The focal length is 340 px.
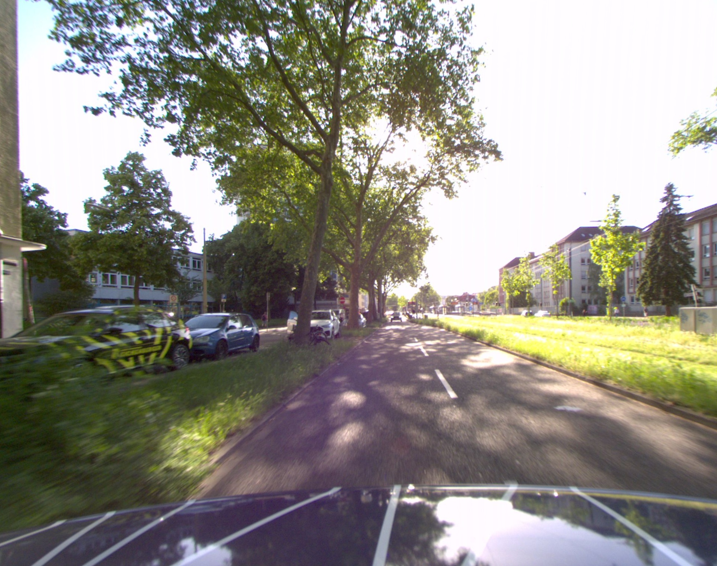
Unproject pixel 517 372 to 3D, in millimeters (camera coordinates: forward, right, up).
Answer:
(8292, 4156, -2322)

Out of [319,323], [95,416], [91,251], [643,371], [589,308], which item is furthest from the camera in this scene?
[589,308]

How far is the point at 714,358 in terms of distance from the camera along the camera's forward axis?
25.4 ft

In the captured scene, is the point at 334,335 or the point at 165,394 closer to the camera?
the point at 165,394

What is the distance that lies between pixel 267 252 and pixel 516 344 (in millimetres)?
36099

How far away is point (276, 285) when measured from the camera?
141 ft

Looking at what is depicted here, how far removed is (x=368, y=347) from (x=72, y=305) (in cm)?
4173

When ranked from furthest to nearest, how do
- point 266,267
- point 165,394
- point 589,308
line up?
1. point 589,308
2. point 266,267
3. point 165,394

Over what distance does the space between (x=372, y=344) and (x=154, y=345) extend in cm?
1130

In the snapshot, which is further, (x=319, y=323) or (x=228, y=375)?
(x=319, y=323)

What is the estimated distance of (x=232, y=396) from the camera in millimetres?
5993

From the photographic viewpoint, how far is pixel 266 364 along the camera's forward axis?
9.19 metres

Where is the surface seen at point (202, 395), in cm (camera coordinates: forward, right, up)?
(586, -253, -188)

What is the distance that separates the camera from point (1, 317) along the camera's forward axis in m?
2.89

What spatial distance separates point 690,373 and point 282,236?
1024 inches

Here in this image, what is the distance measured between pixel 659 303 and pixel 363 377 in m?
55.7

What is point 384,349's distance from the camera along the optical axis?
49.4 ft

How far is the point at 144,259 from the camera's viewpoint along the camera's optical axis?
27.5m

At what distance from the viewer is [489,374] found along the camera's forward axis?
26.8 ft

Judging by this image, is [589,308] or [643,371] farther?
[589,308]

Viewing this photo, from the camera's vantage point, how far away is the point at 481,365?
381 inches

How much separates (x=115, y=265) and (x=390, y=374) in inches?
1174

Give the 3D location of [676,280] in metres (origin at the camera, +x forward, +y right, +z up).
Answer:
(39.82, 40.97, 0.37)
